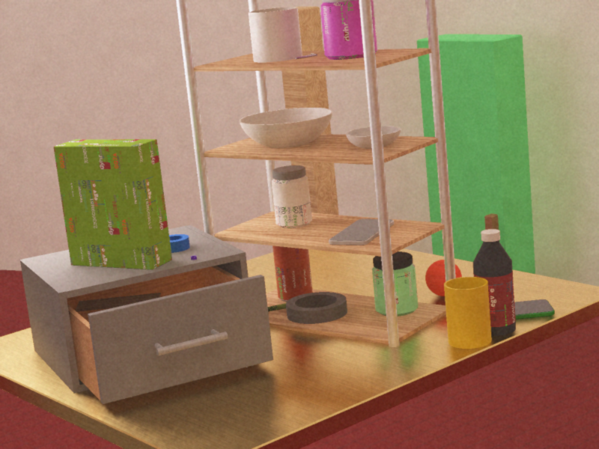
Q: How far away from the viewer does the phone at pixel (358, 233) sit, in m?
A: 2.10 metres
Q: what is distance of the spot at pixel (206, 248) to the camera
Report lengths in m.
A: 2.09 metres
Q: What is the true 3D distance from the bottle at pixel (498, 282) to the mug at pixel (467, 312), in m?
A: 0.08 metres
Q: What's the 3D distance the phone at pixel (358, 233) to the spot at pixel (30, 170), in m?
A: 3.48 metres
